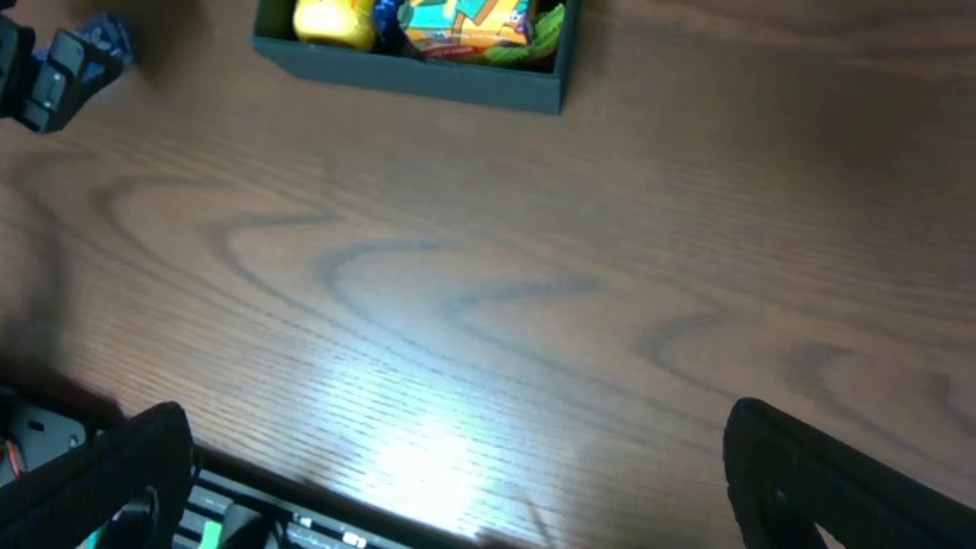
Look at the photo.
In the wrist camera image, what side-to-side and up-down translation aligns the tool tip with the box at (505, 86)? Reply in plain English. Move the gripper 1.3 inches to the right and 0.7 inches up.
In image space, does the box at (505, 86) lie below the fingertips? No.
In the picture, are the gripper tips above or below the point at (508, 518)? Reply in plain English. In the picture, the gripper tips are above the point at (508, 518).
